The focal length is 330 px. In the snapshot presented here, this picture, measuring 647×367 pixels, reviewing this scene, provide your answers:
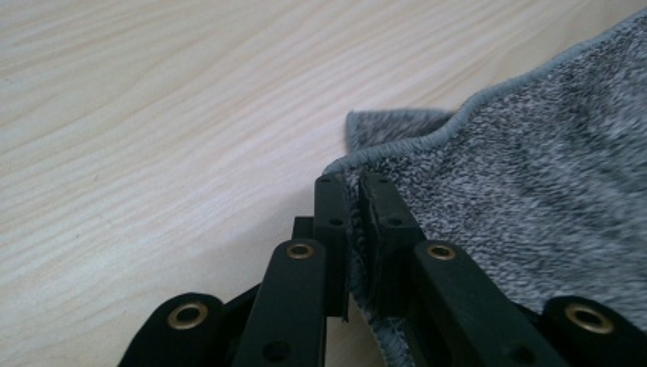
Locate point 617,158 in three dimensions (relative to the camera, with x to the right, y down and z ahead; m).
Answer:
(0.127, -0.011, 0.140)

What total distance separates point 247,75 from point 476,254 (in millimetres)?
143

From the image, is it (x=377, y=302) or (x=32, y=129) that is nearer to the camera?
(x=377, y=302)

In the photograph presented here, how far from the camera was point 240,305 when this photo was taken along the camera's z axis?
67 millimetres

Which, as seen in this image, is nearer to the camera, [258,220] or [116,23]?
[258,220]

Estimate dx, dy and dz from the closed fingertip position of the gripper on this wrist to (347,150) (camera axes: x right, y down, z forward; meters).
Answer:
(0.002, -0.023, 0.051)

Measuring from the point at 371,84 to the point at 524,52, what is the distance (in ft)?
0.331

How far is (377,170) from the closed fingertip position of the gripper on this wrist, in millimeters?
36

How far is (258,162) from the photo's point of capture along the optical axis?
15.8cm

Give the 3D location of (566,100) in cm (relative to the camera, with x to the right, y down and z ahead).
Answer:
(12.3, -4.1, 16.4)

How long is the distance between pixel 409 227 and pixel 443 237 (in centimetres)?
5.8

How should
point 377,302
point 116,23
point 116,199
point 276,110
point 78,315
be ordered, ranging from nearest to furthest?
point 377,302 → point 78,315 → point 116,199 → point 276,110 → point 116,23

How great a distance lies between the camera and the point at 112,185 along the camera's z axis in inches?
5.89

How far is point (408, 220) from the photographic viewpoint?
0.265ft

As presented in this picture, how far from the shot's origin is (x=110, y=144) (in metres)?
0.159

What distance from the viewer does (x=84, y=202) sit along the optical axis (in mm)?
145

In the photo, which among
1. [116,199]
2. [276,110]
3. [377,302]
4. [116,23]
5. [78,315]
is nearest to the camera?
[377,302]

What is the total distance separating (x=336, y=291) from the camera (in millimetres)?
80

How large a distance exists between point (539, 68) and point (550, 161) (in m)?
0.065

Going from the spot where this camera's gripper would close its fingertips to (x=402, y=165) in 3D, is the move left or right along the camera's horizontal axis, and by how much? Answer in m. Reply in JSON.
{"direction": "right", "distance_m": 0.024}

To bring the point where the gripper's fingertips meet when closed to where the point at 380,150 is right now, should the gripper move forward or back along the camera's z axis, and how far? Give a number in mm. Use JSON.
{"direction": "forward", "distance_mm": 38}

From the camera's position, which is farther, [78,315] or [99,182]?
[99,182]

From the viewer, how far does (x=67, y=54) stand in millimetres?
182

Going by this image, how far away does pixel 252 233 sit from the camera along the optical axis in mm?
142

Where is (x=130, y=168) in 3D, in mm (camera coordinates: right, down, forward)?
(-89, -6, 154)

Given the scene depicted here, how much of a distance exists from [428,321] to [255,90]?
0.146 metres

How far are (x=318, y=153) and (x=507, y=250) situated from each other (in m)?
0.090
